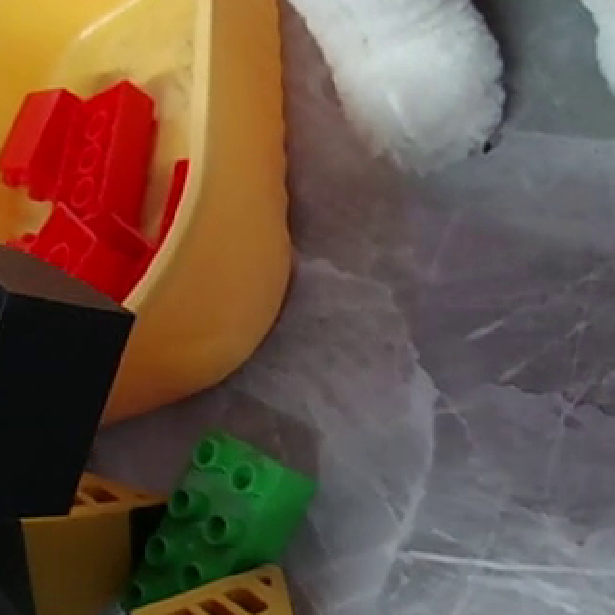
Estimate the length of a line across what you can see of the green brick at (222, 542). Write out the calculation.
Real size ≈ 3.2 cm
Opposite edges: (165, 514), (265, 564)
Apparent size = √((265 − 165)² + (564 − 514)²) = 112 px
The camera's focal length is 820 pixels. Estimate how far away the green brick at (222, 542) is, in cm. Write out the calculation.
Distance from the camera = focal length × real size ÷ apparent size = 820 × 3.2 ÷ 112 = 23.4 cm
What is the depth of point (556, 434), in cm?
20.2
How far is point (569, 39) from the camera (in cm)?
23.4
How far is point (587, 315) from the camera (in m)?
0.206
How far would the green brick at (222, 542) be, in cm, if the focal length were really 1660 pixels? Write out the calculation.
Distance from the camera = focal length × real size ÷ apparent size = 1660 × 3.2 ÷ 112 = 47.4 cm
